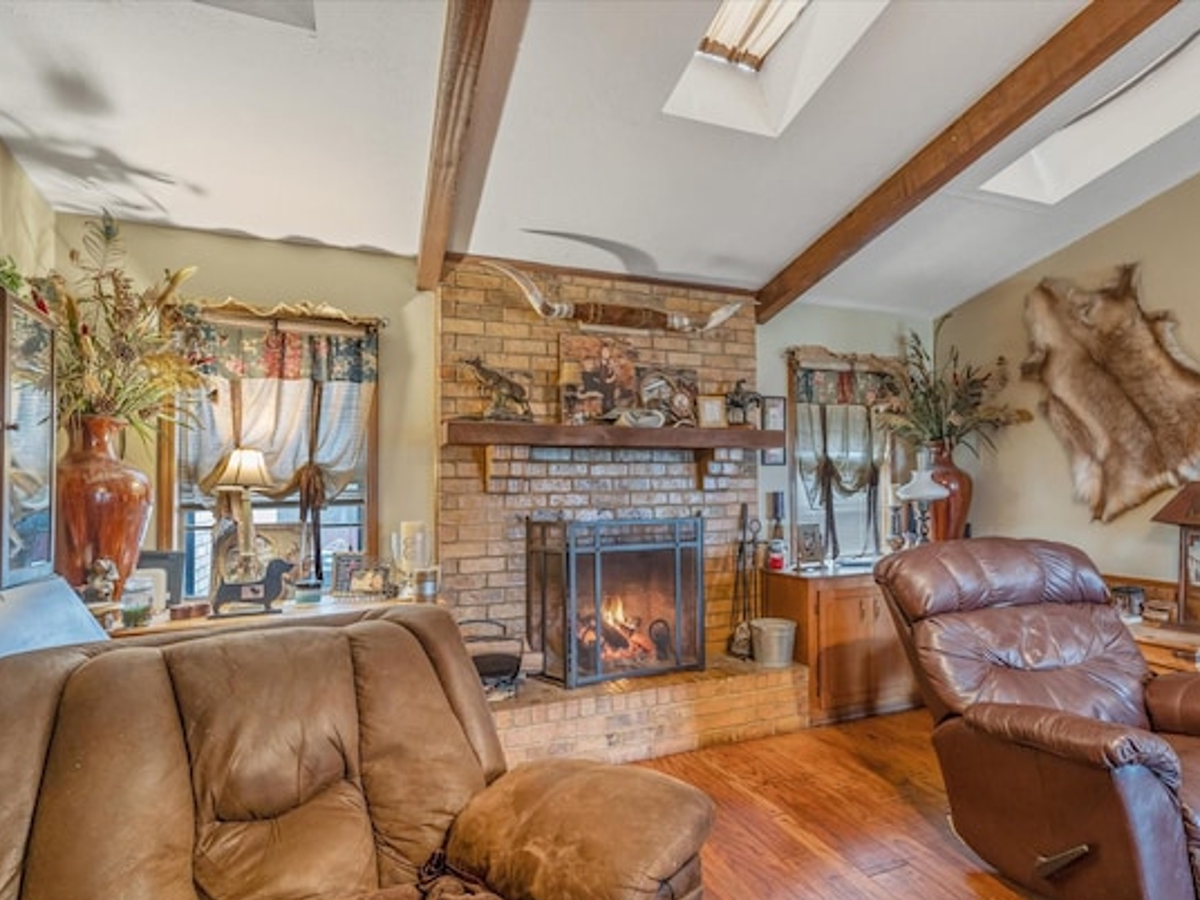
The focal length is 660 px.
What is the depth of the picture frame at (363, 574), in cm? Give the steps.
Edge pixels: (330, 574), (390, 574)
Actual size ≈ 26.7 cm
Size in pixels = 390 − 330 = 60 px
Depth = focal length × actual size / size in pixels = 660 × 26.7 / 60 = 293.7 cm
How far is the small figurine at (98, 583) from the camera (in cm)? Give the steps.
Edge pixels: (101, 557), (101, 603)
Actual size ≈ 15.9 cm
Size in pixels = 603 − 557 = 46 px
Depth = focal length × actual size / size in pixels = 660 × 15.9 / 46 = 228.1 cm
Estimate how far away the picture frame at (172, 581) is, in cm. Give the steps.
Edge pixels: (167, 550), (167, 606)
Actual size ≈ 22.8 cm
Size in pixels = 606 − 550 = 56 px
Depth = focal length × actual size / size in pixels = 660 × 22.8 / 56 = 268.7 cm
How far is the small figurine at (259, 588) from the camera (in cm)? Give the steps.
Edge pixels: (212, 606), (293, 569)
Actual size ≈ 34.8 cm
Size in pixels = √((293 − 212)² + (606 − 569)²) = 89 px
Depth = focal length × actual size / size in pixels = 660 × 34.8 / 89 = 258.1 cm
